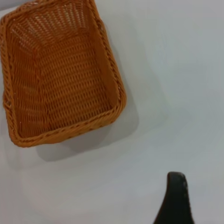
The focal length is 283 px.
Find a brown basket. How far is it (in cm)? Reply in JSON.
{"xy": [59, 79], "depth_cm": 59.4}
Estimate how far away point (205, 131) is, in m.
0.503
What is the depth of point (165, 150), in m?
0.500
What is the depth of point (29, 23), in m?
0.599
